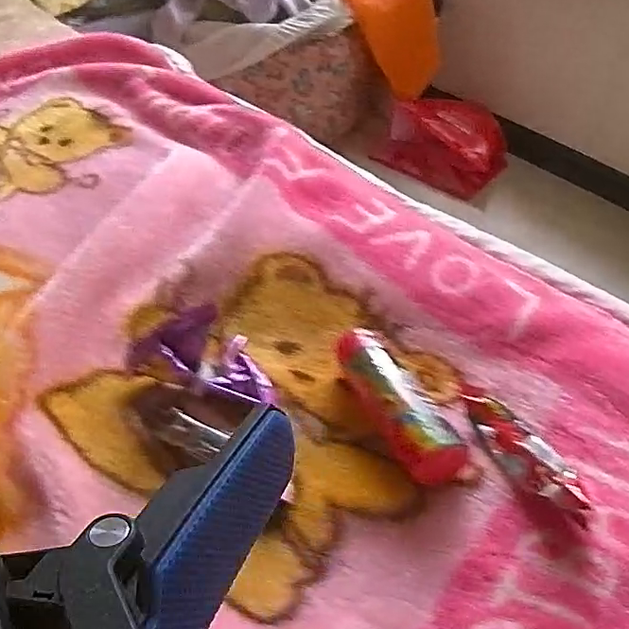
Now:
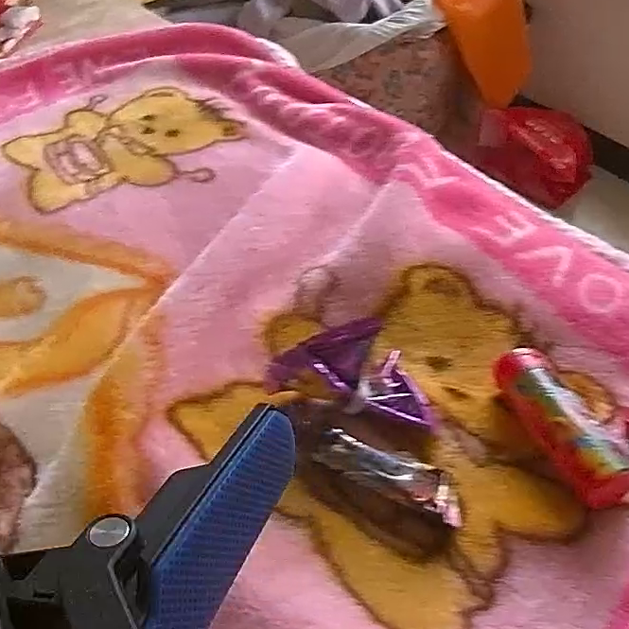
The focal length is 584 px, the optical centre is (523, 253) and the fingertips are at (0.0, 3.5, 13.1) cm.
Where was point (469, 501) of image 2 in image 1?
[304, 478]
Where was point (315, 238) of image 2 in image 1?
[178, 234]
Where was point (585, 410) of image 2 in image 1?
[420, 389]
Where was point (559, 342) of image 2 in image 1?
[408, 324]
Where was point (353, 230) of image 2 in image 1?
[215, 224]
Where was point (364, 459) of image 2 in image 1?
[202, 437]
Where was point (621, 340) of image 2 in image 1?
[473, 320]
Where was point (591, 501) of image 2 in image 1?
[419, 477]
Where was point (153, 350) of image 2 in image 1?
[26, 343]
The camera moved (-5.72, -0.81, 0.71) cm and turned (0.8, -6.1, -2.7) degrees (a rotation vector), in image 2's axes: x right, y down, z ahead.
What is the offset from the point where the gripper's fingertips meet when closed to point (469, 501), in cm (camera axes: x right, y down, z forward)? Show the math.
Match in image 1: (304, 478)
Lens distortion: too large to triangulate
Depth ≈ 25.2 cm
Right of the camera ≈ -2.5 cm
Down from the camera ≈ 11.5 cm
From the fingertips = (right, down, depth) − fingertips = (-2.5, 11.5, 25.2) − (0.0, 3.5, 13.1) = (-2.5, 8.0, 12.1) cm
Would the fingertips close on that exact spot? no
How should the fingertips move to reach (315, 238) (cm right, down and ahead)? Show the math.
Match in image 1: (178, 234)
Lens distortion: too large to triangulate
Depth ≈ 35.1 cm
Right of the camera ≈ -13.1 cm
Down from the camera ≈ -1.0 cm
From the fingertips = (right, down, depth) − fingertips = (-13.1, -1.0, 35.1) − (0.0, 3.5, 13.1) = (-13.1, -4.5, 22.0) cm
Would the fingertips close on that exact spot? no
